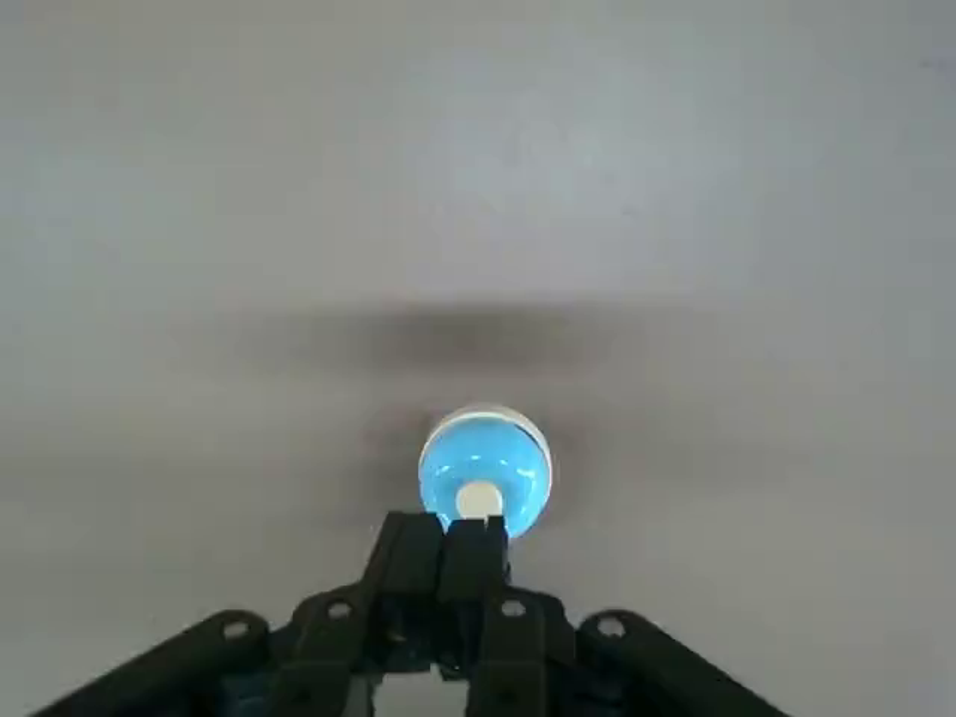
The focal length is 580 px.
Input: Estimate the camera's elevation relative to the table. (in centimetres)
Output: 26.5
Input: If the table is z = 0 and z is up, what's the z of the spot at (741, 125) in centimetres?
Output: 0.0
